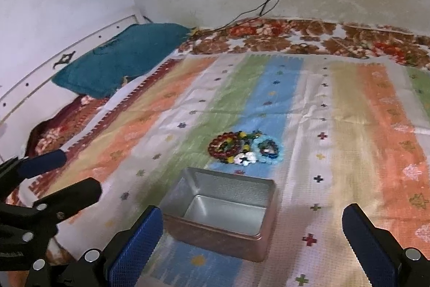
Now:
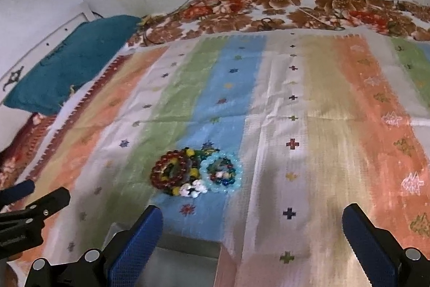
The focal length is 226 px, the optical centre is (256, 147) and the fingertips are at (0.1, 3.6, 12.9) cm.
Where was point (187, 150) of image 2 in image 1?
[240, 133]
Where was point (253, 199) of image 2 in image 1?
[291, 169]
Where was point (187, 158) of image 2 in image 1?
[240, 139]
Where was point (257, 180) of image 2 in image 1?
[295, 157]
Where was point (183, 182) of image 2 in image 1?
[237, 153]
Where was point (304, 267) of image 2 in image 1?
[328, 214]
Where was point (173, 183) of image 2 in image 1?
[228, 153]
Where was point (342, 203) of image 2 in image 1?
[357, 178]
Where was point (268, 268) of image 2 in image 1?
[300, 214]
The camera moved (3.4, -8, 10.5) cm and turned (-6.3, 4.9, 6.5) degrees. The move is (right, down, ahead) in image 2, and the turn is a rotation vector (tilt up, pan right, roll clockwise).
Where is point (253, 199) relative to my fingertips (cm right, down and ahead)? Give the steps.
In image 1: (291, 169)
Lens distortion: small
Corrected for the turn = (291, 169) rotated by (6.3, -4.9, -6.5) degrees = (272, 141)
Disparity in y = 141 - 199 = -58 px
Pixels from centre = 141 - 147 = -6 px
Depth = (focal length * move down - pixels from centre * move ahead) / disparity = (226 * (-8) - (-6) * 10.5) / (-58) = (-1808 - (-63)) / (-58) = -1745 / (-58) = 30.1 cm
Right of the camera: about -0.5 cm
Down from the camera: about 7.1 cm
From the fingertips = (right, down, depth) - fingertips = (-0.5, 7.1, 30.1) - (0.1, 3.6, 12.9) = (-0.6, 3.5, 17.2) cm
Between the fingers? no
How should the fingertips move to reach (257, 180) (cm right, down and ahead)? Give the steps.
In image 1: (295, 157)
Lens distortion: small
Corrected for the turn = (295, 157) rotated by (6.3, -4.9, -6.5) degrees = (275, 129)
Disparity in y = 129 - 180 = -51 px
Pixels from centre = 129 - 147 = -18 px
Depth = (focal length * move down - pixels from centre * move ahead) / disparity = (226 * (-8) - (-18) * 10.5) / (-51) = (-1808 - (-189)) / (-51) = -1619 / (-51) = 31.7 cm
Right of the camera = (x - centre x) * depth / focal length = (257 - 256) * 31.7 / 226 = 0.1 cm
Down from the camera = (y - centre y) * depth / focal length = (180 - 147) * 31.7 / 226 = 4.6 cm
From the fingertips = (right, down, depth) - fingertips = (0.1, 4.6, 31.7) - (0.1, 3.6, 12.9) = (0.0, 1.0, 18.8) cm
Between the fingers? no
